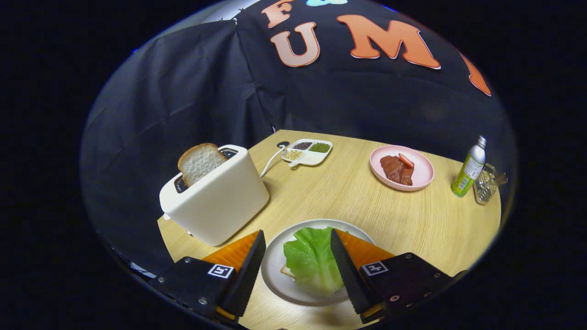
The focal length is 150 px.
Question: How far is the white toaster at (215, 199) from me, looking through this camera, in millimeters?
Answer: 234 millimeters

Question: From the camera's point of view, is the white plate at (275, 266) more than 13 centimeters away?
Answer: Yep

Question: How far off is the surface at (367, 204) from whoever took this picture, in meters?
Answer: 0.309 meters

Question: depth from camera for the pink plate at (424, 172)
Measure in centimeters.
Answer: 32.3 centimeters

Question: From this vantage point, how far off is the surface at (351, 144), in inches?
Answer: 21.3 inches

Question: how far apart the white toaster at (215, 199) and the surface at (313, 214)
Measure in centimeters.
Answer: 20.9 centimeters

